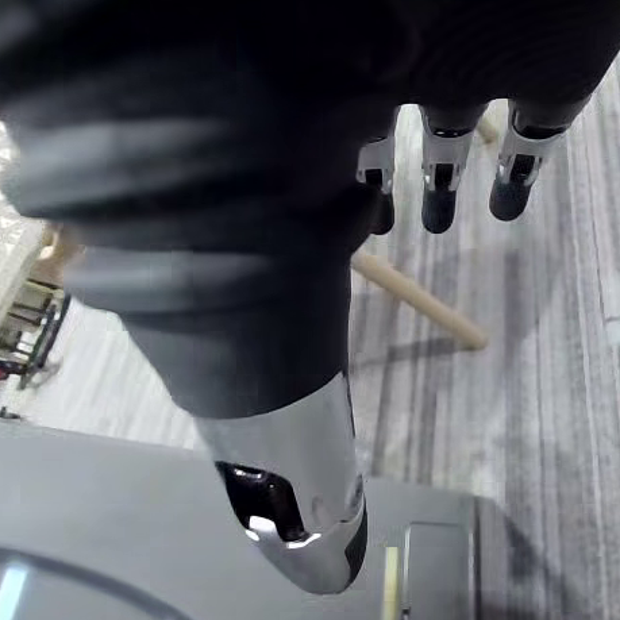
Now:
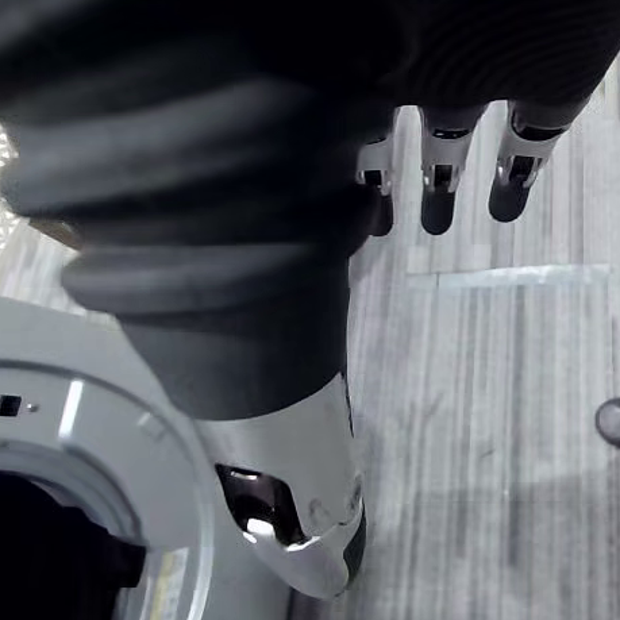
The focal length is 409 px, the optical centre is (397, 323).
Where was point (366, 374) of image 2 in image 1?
[565, 498]
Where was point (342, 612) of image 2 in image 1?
out of view
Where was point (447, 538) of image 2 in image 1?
out of view
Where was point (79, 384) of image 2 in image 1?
[17, 578]
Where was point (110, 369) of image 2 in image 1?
[89, 538]
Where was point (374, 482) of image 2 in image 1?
out of view
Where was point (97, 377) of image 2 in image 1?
[61, 558]
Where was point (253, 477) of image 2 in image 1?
on the gripper
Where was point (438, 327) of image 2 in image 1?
out of view
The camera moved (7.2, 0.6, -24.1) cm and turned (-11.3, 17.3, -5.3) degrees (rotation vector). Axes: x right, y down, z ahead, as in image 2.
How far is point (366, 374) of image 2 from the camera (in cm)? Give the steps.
Match in image 1: (565, 498)
Lens distortion: small
With the camera's turn undone = (565, 498) rotated by (11.3, -17.3, 5.3) degrees = (416, 408)
Parallax in x = 416 − 366 = 50 px
Pixels from centre = 416 − 397 = 19 px
Depth = (focal length × move right − pixels from centre × move ahead) / parallax = (409 × 7.2 − 19 × (-24.1)) / 50 = (2944.8 − (-457.9)) / 50 = 3402.7 / 50 = 68.1 cm
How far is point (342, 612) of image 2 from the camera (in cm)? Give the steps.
Match in image 1: out of view, so can't triangulate
Depth by eye ≈ 59.7 cm
